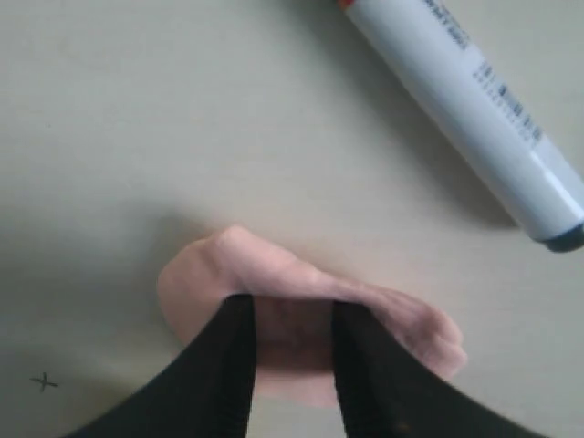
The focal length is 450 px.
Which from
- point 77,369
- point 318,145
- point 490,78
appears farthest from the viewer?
point 77,369

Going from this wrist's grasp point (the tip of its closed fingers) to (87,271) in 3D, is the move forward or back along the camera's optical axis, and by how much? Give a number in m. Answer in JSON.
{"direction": "forward", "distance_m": 0.021}

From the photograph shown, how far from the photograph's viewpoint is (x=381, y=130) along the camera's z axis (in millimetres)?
112

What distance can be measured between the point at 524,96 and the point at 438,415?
75mm

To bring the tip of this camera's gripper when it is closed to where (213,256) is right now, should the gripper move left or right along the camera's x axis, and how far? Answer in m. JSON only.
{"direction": "left", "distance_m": 0.021}

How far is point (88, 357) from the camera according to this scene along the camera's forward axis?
0.499ft

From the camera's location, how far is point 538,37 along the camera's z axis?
0.329ft

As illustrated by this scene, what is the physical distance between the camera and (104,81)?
121 mm

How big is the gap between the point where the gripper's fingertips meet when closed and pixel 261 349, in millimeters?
13

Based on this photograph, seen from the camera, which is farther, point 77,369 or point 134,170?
point 77,369

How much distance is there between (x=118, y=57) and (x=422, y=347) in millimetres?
108

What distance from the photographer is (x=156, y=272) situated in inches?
5.38

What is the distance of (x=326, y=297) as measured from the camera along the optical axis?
0.11m

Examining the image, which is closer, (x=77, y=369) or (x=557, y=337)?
(x=557, y=337)

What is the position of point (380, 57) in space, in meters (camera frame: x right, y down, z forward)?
(0.021, -0.034, 0.107)

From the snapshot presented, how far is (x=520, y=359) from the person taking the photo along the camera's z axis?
0.408 feet

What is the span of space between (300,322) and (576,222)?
0.224 ft

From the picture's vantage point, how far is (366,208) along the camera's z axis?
0.389 feet

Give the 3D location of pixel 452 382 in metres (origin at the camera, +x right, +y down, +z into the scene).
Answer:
(0.046, 0.052, 0.130)

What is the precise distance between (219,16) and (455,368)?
107 millimetres

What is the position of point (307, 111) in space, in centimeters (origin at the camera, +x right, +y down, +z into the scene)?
(0.4, -2.3, 11.4)

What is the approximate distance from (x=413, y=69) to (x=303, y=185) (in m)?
0.04

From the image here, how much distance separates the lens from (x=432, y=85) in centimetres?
9.4

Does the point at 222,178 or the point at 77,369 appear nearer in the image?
the point at 222,178

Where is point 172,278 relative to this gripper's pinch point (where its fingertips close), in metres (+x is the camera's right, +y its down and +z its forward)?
(-0.034, -0.012, 0.004)

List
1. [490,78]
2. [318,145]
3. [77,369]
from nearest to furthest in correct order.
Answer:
[490,78], [318,145], [77,369]

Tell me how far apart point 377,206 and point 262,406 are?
0.08 meters
